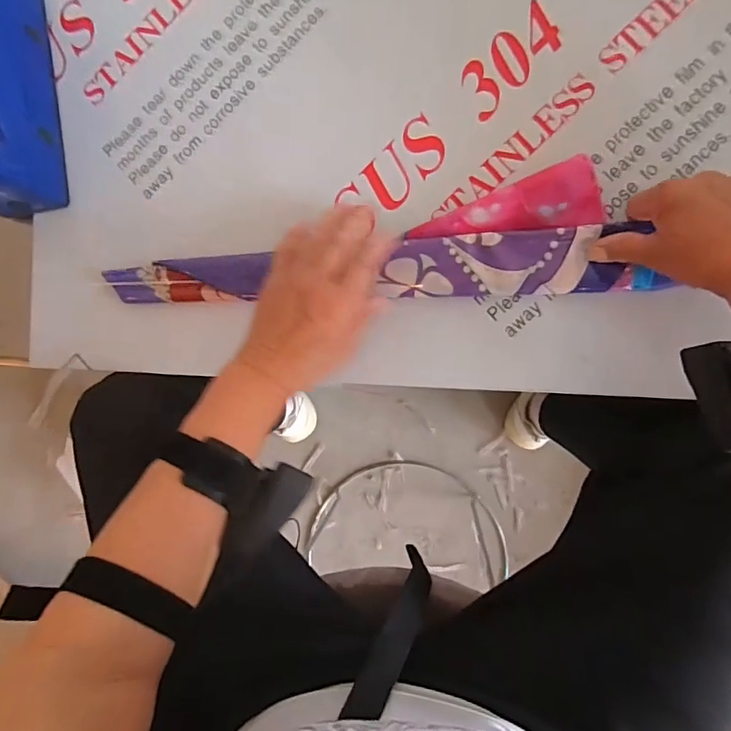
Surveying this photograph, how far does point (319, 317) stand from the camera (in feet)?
1.17

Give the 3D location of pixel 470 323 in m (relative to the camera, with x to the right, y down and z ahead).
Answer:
(0.091, -0.036, 0.424)

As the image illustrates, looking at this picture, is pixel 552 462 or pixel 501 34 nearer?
pixel 501 34

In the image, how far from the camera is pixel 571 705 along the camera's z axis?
1.163 feet

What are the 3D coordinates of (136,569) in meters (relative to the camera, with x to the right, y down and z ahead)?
(-0.137, 0.122, 0.294)

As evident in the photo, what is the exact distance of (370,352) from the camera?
1.446 feet

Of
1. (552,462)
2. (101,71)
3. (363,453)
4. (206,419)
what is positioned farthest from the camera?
(363,453)

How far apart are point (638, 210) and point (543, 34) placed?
0.17 metres

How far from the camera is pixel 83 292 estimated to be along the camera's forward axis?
0.46m

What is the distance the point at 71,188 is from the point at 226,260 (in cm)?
16.7

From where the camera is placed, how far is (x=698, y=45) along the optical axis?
0.39m

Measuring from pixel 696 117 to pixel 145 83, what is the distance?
1.546 feet

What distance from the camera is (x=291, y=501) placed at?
0.36 m

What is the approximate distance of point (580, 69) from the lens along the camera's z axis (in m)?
0.40

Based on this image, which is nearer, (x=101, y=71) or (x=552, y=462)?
(x=101, y=71)

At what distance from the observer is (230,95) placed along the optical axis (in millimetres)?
441

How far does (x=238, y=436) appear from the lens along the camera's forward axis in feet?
1.10

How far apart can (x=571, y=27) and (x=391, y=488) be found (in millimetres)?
698

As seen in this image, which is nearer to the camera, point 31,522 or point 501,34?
point 501,34

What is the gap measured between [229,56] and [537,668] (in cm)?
56.7

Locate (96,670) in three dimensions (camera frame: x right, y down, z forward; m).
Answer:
(-0.144, 0.164, 0.264)

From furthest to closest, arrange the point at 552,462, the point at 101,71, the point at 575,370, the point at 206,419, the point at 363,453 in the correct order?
1. the point at 363,453
2. the point at 552,462
3. the point at 101,71
4. the point at 575,370
5. the point at 206,419

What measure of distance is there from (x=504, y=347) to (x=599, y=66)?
240 mm
